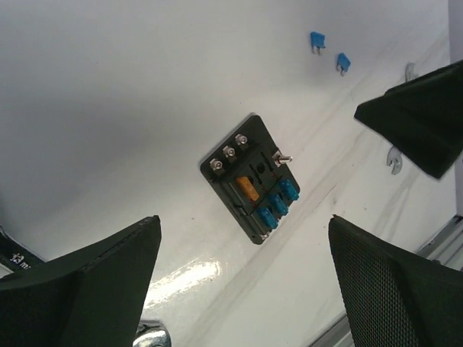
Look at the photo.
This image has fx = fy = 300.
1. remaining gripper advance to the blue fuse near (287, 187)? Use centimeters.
Around 6.7cm forward.
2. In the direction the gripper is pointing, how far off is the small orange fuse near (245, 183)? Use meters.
Roughly 0.053m ahead of the tips.
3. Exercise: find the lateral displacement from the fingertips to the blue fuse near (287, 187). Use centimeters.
It comes to 4.0cm to the right.
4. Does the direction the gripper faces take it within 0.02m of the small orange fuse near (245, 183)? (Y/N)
N
